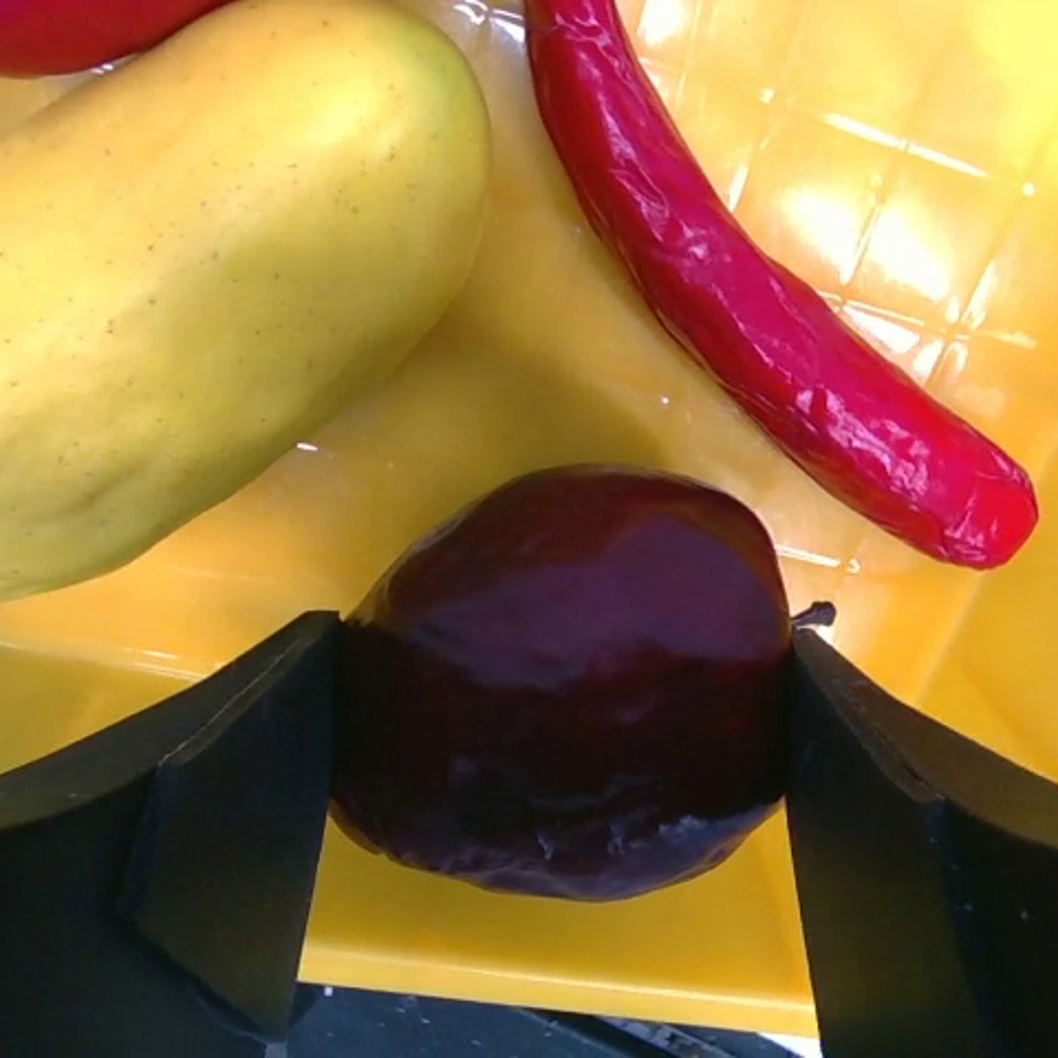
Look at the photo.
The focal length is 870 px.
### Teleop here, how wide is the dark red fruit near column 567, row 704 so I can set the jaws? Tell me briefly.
The dark red fruit near column 567, row 704 has a width of 2.5 in.

